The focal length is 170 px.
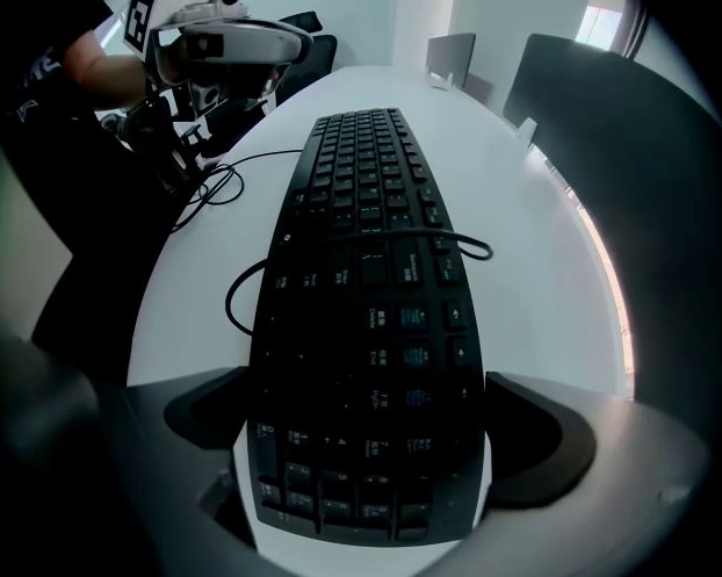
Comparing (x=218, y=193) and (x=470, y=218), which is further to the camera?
(x=218, y=193)

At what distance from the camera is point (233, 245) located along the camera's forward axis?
0.465 ft

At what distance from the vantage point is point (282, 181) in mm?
172

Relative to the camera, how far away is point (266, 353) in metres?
0.10

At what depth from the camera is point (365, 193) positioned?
0.13m

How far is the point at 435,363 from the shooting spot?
91 millimetres

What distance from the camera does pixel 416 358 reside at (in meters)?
0.09

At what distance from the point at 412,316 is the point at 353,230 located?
71 millimetres

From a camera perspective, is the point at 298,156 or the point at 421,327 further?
the point at 298,156

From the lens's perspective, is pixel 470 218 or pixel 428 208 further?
pixel 470 218

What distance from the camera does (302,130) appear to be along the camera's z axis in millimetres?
232

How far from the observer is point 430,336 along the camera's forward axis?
9.6 cm

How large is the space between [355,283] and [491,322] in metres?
0.10

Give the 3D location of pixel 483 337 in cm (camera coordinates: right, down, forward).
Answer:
(8.4, 3.4, 10.4)

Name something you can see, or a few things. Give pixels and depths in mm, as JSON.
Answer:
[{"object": "keyboard", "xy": [366, 286], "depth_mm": 107}]

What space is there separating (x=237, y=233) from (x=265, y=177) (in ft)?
0.30

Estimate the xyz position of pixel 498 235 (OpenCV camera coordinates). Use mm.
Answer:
(127, -50, 135)

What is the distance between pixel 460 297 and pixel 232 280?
0.564 ft
